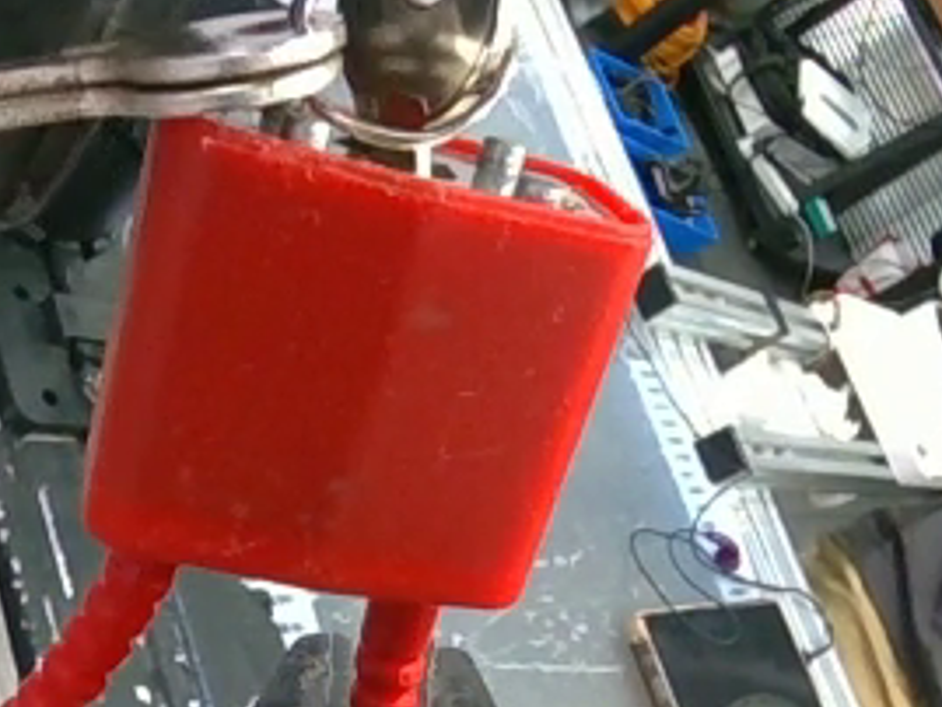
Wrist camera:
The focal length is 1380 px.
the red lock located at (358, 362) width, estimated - 3.2 centimeters
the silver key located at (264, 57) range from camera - 8.4 centimeters
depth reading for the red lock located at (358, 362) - 8.9 centimeters
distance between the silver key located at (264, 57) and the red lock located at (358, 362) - 2.0 centimeters
